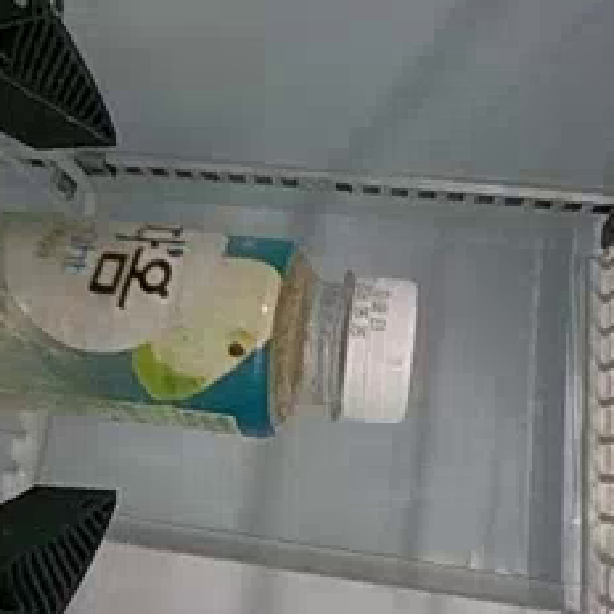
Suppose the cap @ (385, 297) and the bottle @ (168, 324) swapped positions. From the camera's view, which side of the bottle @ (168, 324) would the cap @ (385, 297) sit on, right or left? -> left
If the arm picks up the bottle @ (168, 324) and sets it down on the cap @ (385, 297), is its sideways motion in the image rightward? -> yes
